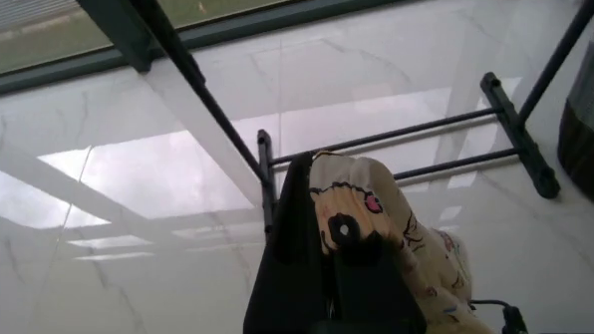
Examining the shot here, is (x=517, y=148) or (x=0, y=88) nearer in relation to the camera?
(x=517, y=148)

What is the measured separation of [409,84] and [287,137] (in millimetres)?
434

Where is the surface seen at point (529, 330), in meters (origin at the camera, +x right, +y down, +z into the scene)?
(0.498, 0.351, 0.701)

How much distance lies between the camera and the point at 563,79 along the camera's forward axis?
3.194 feet

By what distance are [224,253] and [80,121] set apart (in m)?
0.954

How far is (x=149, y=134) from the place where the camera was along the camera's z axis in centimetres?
122.8

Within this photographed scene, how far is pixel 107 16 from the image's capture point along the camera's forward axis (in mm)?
1211

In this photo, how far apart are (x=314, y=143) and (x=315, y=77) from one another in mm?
282

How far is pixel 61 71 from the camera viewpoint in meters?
1.474

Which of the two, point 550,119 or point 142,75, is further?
point 142,75

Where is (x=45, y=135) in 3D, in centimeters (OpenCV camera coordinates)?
(-110.0, -13.9, 136.5)

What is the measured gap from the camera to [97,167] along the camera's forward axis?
120.7cm

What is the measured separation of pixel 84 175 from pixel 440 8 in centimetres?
146.8

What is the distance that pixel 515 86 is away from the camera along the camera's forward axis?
3.263 ft

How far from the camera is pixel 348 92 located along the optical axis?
1116 millimetres

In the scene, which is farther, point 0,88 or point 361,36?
point 0,88

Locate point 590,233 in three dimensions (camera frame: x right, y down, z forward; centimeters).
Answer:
(68.3, 15.6, 77.3)

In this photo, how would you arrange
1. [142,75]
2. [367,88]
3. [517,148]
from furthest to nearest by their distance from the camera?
[142,75], [367,88], [517,148]

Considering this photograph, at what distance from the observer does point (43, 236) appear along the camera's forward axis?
1.096 m

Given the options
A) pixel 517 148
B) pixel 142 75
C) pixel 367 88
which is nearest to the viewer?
pixel 517 148

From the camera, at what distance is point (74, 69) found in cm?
146.6

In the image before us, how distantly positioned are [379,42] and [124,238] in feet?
3.650

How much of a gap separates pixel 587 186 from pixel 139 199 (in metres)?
1.264
